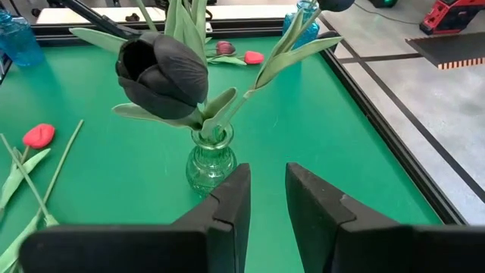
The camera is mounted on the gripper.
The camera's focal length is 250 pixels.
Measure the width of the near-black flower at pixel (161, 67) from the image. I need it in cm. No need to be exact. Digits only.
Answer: 4
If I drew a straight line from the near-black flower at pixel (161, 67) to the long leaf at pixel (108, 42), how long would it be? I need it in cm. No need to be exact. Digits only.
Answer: 12
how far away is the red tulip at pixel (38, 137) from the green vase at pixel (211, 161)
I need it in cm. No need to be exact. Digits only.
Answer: 30
